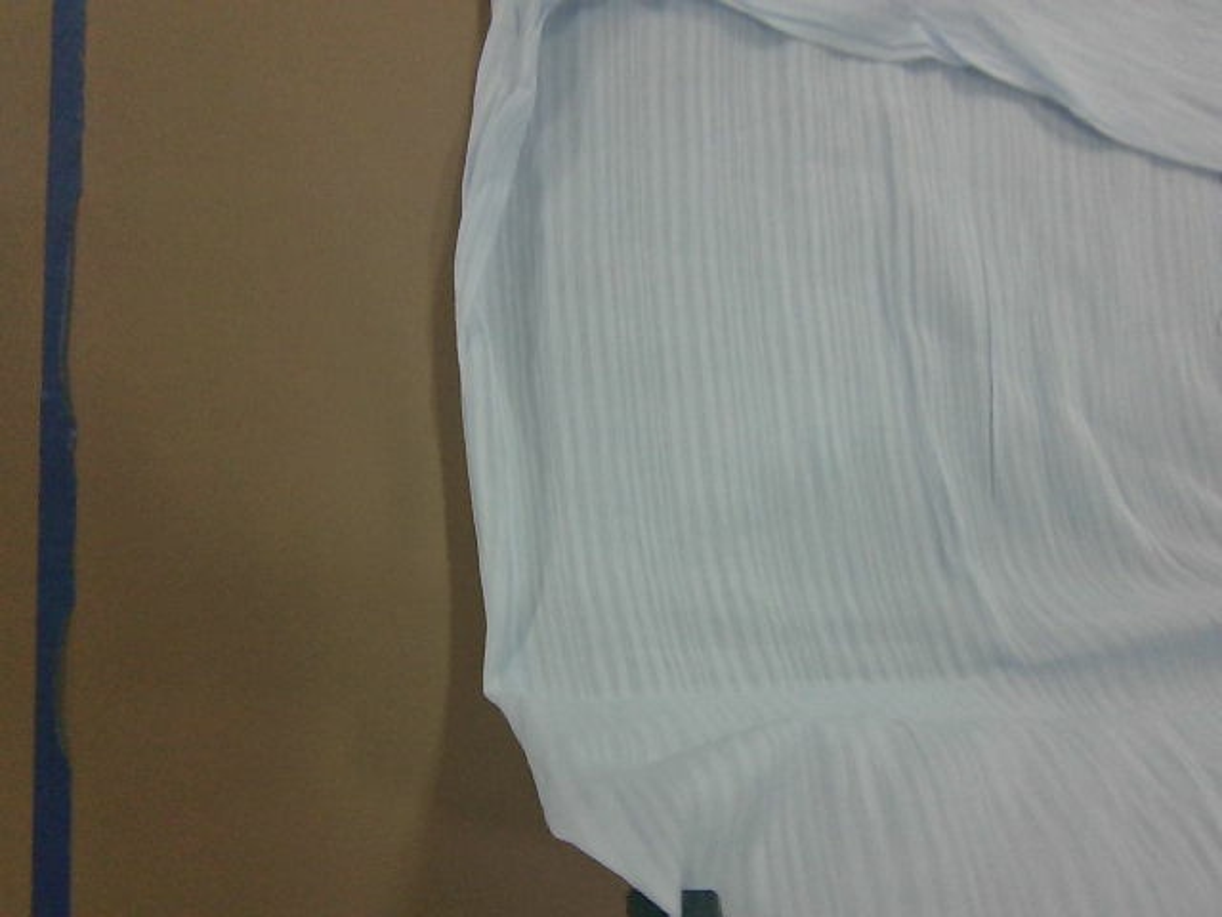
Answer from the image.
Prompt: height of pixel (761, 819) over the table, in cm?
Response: About 2.8cm

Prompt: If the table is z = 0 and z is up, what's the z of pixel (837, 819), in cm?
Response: About 1.9cm

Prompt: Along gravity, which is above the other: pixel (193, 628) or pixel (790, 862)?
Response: Pixel (790, 862)

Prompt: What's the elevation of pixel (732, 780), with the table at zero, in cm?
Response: About 2.5cm

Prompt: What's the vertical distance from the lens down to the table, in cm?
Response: About 26.8cm

